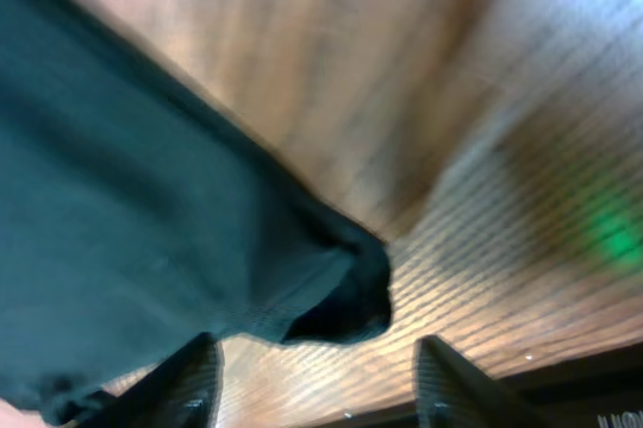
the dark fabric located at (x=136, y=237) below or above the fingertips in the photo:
above
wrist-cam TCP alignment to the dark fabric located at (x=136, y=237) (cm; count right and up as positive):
[-5.6, 1.4]
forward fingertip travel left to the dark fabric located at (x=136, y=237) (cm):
3.4
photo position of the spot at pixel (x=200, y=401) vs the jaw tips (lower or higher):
lower
